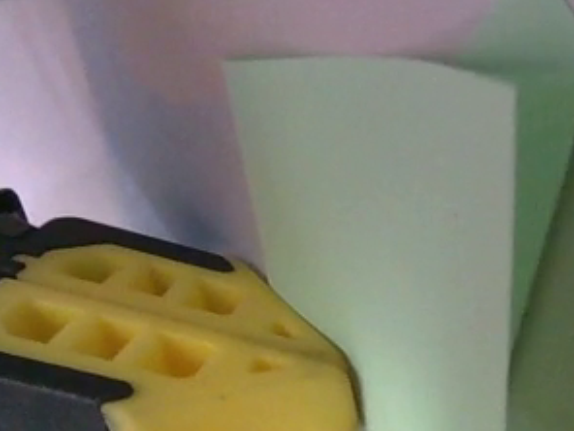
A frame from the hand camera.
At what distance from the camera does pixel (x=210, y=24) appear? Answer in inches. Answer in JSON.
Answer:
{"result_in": 5.5}
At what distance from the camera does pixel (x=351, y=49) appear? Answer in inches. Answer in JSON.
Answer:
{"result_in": 4.0}
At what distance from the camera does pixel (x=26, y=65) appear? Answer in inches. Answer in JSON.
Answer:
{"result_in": 11.5}
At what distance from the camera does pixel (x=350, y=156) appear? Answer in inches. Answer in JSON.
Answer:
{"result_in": 4.2}
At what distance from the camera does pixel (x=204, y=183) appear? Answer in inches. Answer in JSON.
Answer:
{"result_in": 6.6}
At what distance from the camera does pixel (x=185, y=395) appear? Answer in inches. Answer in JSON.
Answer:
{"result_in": 4.3}
